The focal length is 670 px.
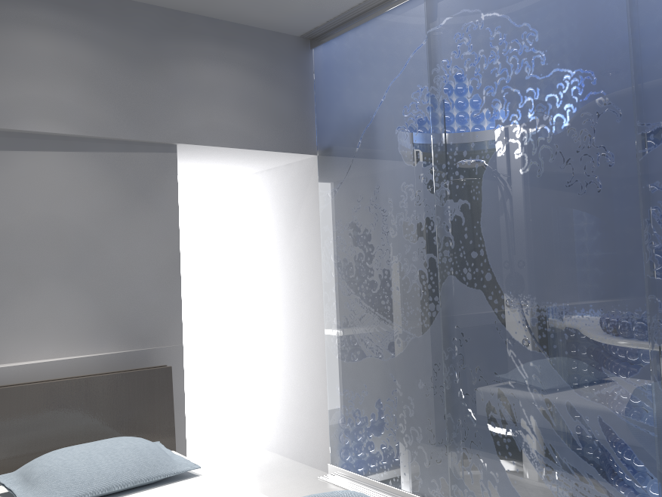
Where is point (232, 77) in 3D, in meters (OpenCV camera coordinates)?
(-0.57, -1.00, 3.88)

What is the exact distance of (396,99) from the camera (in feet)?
11.9

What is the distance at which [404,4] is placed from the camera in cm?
356

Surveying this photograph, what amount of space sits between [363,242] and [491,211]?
962mm

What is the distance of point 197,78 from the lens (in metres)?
3.74

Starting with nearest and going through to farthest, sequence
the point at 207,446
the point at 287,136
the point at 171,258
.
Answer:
the point at 171,258, the point at 287,136, the point at 207,446

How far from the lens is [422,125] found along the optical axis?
3466 mm

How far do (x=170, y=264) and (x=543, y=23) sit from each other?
2201 mm

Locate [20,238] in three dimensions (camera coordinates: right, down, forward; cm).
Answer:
(-149, -5, 317)

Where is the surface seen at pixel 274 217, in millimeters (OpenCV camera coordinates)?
(-397, -215, 4681)

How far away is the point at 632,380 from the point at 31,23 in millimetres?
3100

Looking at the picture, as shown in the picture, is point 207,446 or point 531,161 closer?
point 531,161

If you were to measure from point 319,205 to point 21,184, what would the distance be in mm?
1747

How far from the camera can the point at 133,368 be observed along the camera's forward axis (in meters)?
3.33

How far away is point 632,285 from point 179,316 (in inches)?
88.9

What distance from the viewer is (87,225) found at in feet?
11.0

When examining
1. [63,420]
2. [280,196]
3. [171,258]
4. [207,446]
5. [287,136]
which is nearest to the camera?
[63,420]

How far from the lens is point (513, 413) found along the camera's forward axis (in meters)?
3.01

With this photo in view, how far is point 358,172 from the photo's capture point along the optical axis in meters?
3.89

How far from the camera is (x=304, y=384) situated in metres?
4.42

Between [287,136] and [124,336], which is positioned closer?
[124,336]

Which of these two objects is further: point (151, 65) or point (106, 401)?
point (151, 65)

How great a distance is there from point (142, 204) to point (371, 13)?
5.46 feet
